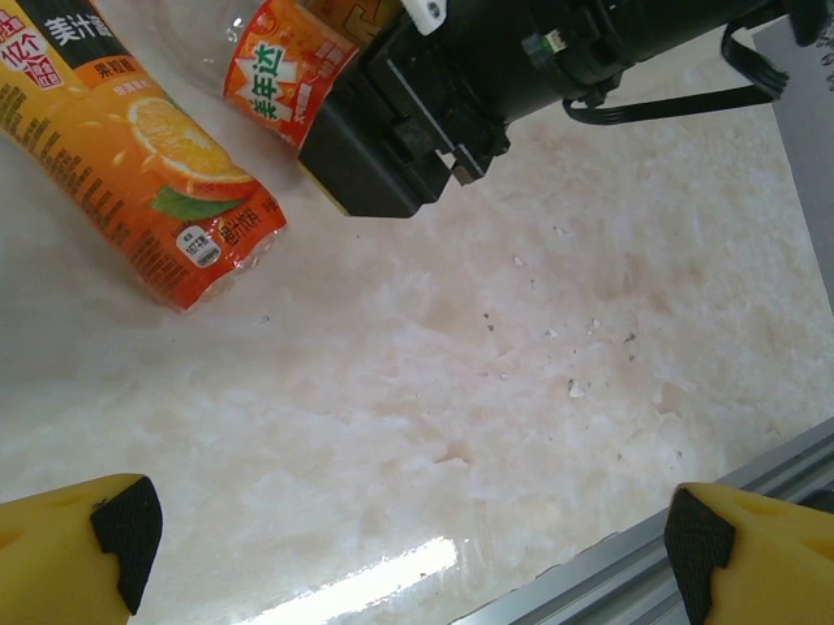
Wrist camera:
In the gripper's forward direction, the gap from the tips to the orange juice bottle measures 116 mm.
Taken left-right from the claw, the orange juice bottle is located 96 mm left.
The gripper's vertical error to the orange juice bottle, expressed in its own frame, is 43 mm up.
